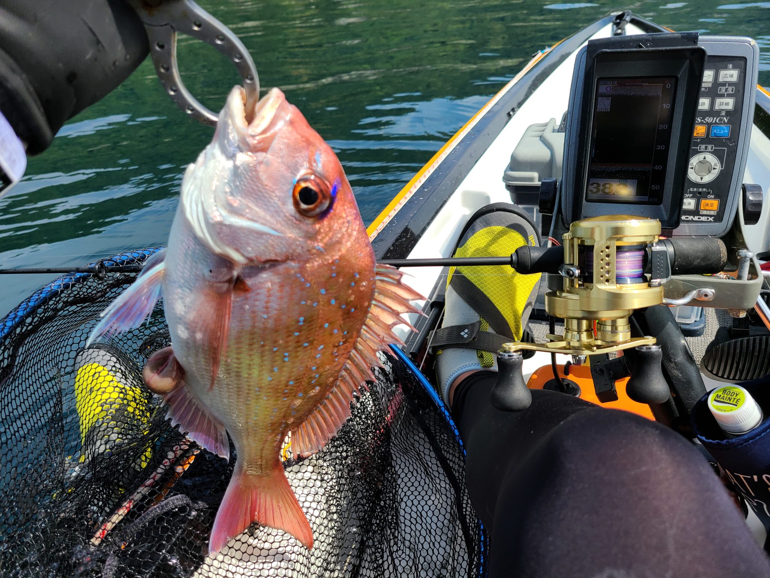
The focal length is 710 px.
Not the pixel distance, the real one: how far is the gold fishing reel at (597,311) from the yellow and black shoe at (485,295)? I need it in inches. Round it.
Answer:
9
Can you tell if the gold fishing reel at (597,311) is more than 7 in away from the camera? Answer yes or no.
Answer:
yes
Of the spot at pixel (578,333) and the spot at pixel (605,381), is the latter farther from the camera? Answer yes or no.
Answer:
yes
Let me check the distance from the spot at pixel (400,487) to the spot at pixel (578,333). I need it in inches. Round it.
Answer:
7
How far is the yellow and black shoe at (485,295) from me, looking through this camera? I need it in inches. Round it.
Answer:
26
